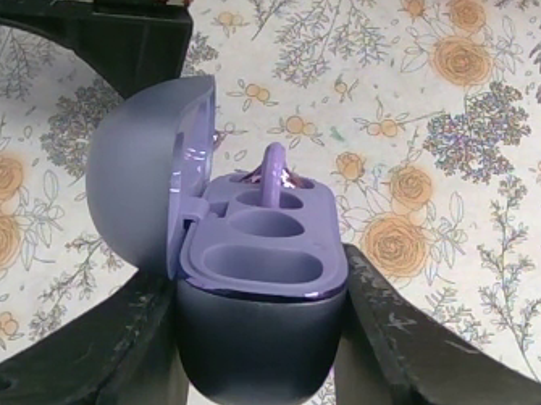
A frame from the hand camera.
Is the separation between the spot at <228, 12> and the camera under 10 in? no
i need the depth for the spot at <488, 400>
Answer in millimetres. 70 mm
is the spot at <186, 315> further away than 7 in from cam no
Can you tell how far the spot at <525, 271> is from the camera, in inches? 16.3 in
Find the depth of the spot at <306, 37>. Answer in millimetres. 472 mm
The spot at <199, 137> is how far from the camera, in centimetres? 12.7 cm
